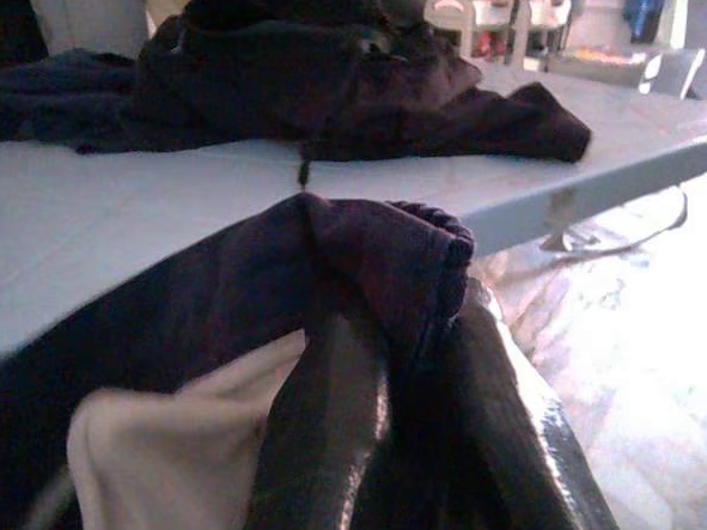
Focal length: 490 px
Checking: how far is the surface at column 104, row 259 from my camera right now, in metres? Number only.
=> 0.244
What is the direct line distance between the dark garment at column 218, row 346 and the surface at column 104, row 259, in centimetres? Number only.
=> 16.9
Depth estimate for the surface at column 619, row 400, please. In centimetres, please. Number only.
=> 106.7
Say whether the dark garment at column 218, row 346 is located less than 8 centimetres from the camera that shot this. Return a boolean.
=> false
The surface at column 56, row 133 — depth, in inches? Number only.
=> 17.1
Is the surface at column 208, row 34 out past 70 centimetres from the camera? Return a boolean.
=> false
